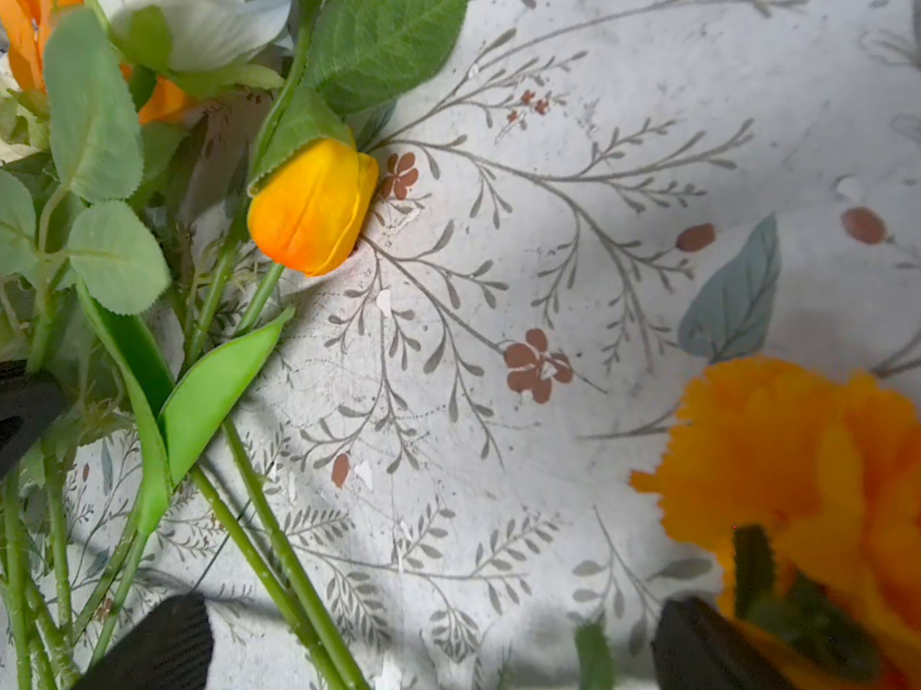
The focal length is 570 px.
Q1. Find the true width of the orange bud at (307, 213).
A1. 3.2 cm

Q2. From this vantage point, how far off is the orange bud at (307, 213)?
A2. 17.6 cm

